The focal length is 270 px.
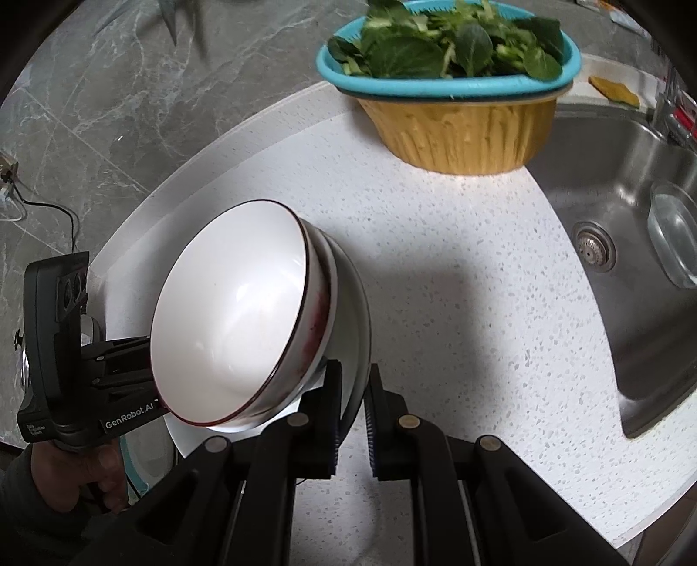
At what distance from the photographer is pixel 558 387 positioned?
0.462ft

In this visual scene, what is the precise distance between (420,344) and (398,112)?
0.615ft

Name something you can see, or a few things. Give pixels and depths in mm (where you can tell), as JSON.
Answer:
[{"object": "plate", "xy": [359, 313]}, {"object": "counter", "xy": [457, 304], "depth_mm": 191}, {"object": "top bowl", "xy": [231, 313]}, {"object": "yellow basin", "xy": [461, 126], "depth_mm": 166}, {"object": "steel sink", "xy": [631, 226]}]

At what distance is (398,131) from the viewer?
0.207m

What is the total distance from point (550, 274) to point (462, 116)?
0.141 m

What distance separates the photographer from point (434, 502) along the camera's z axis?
47 millimetres

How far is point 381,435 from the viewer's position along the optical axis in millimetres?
76

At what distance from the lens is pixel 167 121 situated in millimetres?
293

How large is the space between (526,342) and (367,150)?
0.883ft

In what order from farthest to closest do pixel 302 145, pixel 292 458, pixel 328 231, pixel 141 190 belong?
pixel 141 190 > pixel 302 145 > pixel 328 231 > pixel 292 458

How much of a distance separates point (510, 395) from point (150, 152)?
0.612 m

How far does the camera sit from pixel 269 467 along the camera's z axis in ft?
0.191

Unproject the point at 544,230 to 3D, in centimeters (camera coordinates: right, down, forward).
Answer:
(16.9, -6.1, 18.0)

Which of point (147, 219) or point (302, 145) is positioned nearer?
point (302, 145)

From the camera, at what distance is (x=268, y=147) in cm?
37.8

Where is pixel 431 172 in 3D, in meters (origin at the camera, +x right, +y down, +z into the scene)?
(0.085, -0.133, 0.243)

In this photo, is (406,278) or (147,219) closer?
(406,278)

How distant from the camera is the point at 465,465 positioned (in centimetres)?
6.4
